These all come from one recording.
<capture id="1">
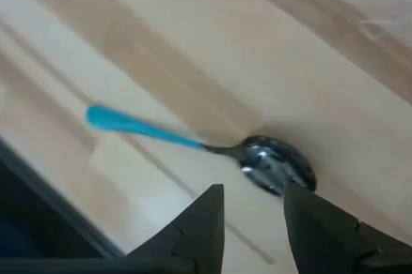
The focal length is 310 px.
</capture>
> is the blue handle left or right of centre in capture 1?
left
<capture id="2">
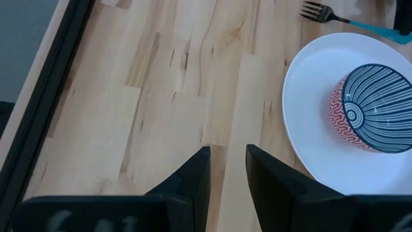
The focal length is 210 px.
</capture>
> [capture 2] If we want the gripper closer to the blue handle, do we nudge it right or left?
right
